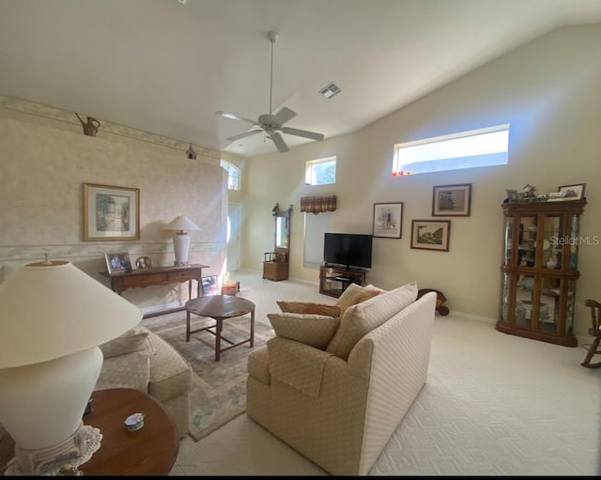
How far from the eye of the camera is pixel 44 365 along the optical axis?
2.54 ft

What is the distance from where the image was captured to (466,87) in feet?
13.5

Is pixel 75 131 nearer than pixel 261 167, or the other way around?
pixel 75 131

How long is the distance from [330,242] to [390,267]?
130cm

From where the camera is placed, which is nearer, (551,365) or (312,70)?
(551,365)

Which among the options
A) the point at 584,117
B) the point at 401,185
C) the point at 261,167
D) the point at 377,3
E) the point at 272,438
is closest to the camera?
the point at 272,438

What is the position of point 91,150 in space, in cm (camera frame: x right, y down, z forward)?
(-276, -118, 342)

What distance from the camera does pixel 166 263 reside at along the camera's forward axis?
428cm

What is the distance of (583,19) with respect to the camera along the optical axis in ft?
10.6

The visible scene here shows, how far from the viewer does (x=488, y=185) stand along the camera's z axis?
3959 mm

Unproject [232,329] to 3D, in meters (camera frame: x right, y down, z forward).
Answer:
(-0.89, 1.17, 3.39)

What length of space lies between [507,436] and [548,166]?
3547 millimetres

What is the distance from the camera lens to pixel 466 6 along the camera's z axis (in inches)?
112

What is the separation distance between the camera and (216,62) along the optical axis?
10.8 ft

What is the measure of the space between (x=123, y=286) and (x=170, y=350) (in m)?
2.05

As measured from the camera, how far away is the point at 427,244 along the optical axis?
4531 millimetres

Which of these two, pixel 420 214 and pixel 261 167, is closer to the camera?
pixel 420 214

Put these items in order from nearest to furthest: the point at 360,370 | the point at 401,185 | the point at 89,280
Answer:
the point at 89,280 < the point at 360,370 < the point at 401,185

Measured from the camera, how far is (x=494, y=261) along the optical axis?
155 inches

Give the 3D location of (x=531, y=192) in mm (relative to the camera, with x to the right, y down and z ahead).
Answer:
(3046, -630, 3398)

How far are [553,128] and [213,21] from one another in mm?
4483

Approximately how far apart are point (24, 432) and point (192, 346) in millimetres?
2276

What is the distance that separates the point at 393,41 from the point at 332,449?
4165 mm
